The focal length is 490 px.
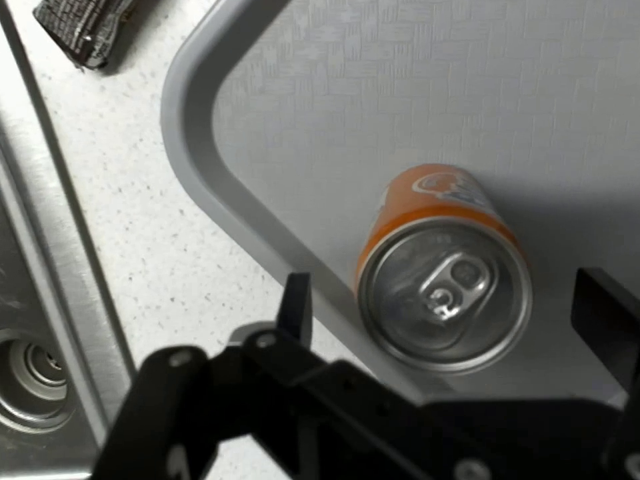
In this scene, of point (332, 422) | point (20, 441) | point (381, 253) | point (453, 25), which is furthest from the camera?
point (20, 441)

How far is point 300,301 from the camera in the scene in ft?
0.46

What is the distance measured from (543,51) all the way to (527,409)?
183 millimetres

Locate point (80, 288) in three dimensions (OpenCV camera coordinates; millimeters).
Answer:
(-141, 29, 298)

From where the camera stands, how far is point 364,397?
0.284 ft

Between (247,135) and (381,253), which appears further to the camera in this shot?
(247,135)

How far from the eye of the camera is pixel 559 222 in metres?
0.23

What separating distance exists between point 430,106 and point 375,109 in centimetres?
2.6

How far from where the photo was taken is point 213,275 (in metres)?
0.28

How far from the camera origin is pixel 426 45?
0.22 metres

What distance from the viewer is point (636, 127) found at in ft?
0.71

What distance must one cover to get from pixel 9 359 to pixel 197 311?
1.170 ft

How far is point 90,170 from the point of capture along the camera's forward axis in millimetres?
276

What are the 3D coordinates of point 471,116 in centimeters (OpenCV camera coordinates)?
(7.2, -5.9, 22.8)

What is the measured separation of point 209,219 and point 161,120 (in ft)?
0.19

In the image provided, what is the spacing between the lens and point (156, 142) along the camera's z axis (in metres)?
0.26

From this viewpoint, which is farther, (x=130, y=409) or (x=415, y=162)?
(x=415, y=162)

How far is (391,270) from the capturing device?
5.78 inches

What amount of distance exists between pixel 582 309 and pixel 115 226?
0.791ft

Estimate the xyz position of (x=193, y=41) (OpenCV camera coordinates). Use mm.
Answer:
(-58, -92, 227)

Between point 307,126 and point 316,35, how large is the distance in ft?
0.14

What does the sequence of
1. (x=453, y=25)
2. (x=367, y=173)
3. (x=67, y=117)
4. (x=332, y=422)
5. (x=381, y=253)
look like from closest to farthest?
(x=332, y=422)
(x=381, y=253)
(x=453, y=25)
(x=367, y=173)
(x=67, y=117)

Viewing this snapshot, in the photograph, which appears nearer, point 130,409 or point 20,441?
point 130,409
